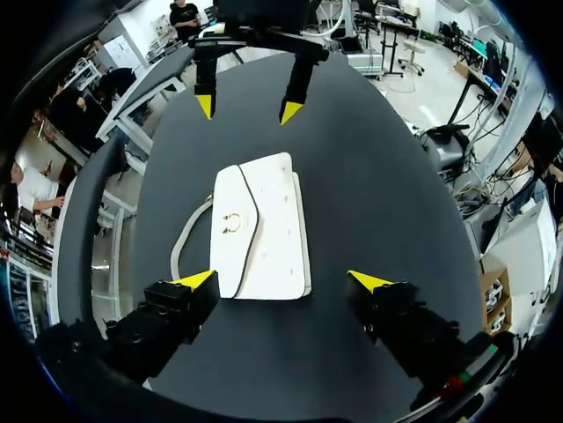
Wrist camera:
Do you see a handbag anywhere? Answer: Yes.
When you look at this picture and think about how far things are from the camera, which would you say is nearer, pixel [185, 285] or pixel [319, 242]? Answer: Pixel [185, 285] is the nearer one.
